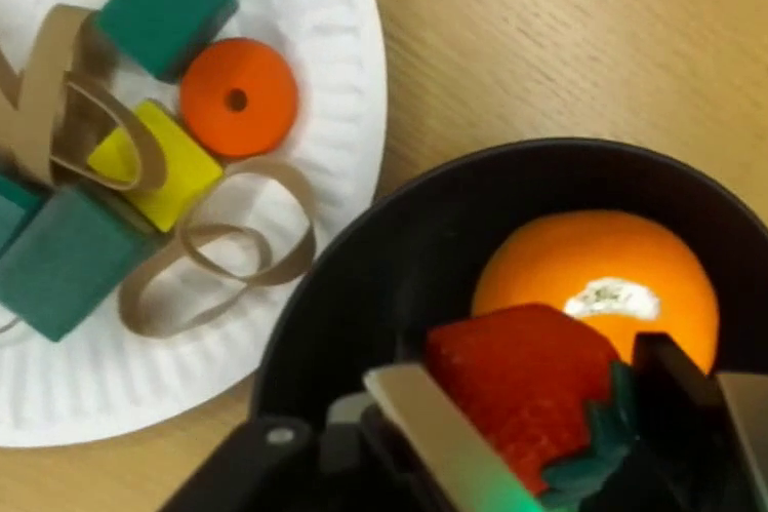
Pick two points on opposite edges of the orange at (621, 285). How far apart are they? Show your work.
Actual size ≈ 6.6 cm
Edges: (499, 248), (719, 315)
Apparent size = √((719 − 499)² + (315 − 248)²) = 230 px
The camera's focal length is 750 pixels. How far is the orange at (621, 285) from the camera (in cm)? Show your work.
Distance = focal length × actual size / apparent size = 750 × 6.6 / 230 = 21.5 cm
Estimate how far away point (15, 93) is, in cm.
23.1
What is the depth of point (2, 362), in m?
0.249
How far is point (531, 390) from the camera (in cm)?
13.9
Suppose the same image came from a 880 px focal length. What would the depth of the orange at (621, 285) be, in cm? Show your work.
Distance = focal length × actual size / apparent size = 880 × 6.6 / 230 = 25.3 cm
